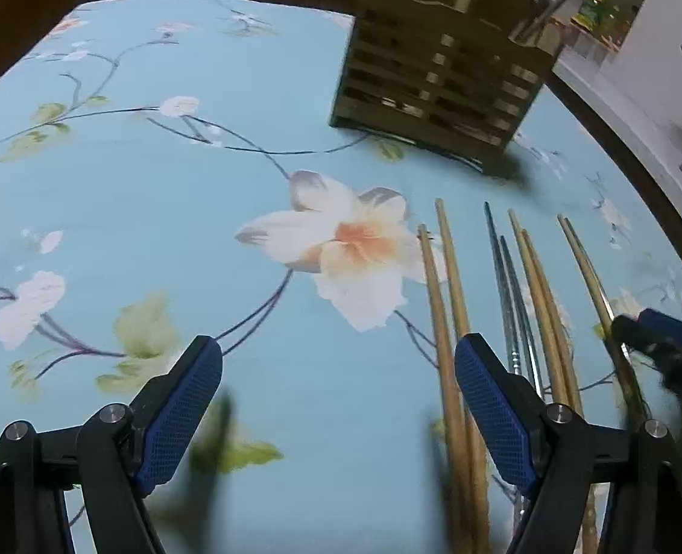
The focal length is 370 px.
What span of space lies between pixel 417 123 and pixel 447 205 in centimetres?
7.0

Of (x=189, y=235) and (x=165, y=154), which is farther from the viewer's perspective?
(x=165, y=154)

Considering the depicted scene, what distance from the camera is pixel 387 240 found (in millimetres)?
212

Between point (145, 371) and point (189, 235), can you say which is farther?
point (189, 235)

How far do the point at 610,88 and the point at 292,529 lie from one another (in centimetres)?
95.6

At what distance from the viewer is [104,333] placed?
13.7 cm

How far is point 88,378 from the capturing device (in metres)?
0.12

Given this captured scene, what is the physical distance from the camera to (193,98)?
248mm

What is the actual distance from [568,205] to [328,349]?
0.894ft

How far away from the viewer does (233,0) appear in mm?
408

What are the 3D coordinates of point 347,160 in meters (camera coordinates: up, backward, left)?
(0.079, -0.246, -0.005)

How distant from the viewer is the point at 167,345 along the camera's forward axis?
144 mm

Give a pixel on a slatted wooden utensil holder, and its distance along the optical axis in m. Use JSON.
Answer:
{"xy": [444, 81], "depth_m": 0.230}

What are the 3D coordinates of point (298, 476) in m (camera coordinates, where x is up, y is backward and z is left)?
(-0.078, -0.129, 0.016)

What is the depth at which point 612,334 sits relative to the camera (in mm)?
209

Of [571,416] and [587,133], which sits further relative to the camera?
[587,133]

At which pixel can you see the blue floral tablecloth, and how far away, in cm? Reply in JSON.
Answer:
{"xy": [112, 207], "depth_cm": 17.4}

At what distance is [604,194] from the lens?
34.0 cm

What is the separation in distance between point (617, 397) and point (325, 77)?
14.12 inches
